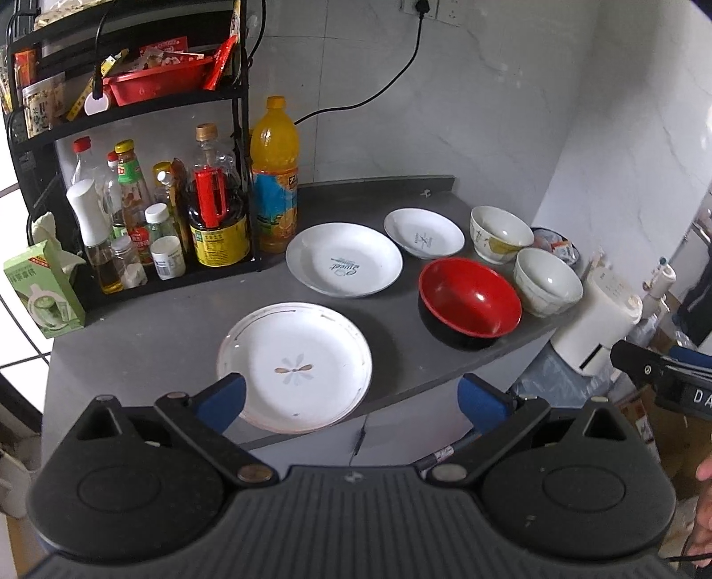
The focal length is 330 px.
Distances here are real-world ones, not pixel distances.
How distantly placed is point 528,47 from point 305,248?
0.87 meters

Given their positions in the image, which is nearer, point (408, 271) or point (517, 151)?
point (408, 271)

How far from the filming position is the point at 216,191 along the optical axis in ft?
1.54

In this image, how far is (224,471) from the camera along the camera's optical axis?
0.197 ft

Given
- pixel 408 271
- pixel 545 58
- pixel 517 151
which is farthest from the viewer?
pixel 517 151

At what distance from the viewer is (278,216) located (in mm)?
564

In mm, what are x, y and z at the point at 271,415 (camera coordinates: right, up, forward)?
(-99, -143, 383)

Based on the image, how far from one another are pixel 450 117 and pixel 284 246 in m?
0.56

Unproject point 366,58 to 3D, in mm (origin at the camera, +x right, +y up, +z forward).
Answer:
(30, 511, 569)

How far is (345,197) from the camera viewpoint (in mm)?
794

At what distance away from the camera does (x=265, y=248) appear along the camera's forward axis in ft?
2.01

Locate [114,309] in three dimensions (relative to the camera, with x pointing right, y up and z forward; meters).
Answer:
(-0.421, -0.017, 0.479)

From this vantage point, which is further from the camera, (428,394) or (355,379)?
(428,394)

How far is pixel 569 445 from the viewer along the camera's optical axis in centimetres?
6.1

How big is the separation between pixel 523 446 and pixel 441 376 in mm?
418

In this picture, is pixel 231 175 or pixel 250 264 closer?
pixel 231 175

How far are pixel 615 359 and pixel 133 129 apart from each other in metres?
0.76

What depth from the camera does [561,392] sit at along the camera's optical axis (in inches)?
31.47

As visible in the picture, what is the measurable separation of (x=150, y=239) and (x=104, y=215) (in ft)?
0.36

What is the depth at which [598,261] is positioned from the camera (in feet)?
2.90

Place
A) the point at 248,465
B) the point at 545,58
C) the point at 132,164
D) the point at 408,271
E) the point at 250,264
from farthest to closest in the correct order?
the point at 545,58
the point at 408,271
the point at 250,264
the point at 132,164
the point at 248,465

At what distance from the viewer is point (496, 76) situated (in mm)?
700

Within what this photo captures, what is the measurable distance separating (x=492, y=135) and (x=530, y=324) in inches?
24.16
